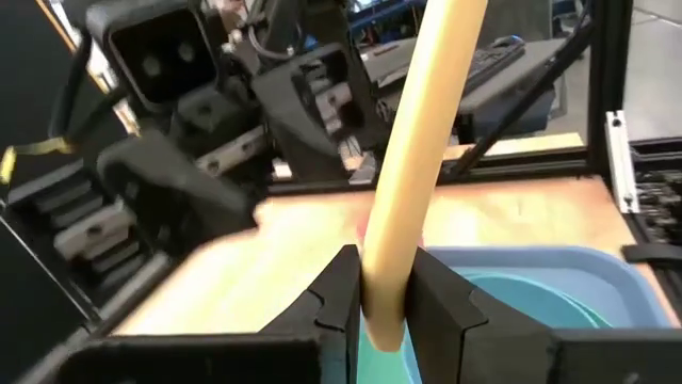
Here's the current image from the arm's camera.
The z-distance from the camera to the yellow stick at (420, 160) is eighty millimetres.
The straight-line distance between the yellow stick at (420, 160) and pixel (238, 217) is eighty millimetres.
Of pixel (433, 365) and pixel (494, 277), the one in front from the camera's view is pixel (433, 365).
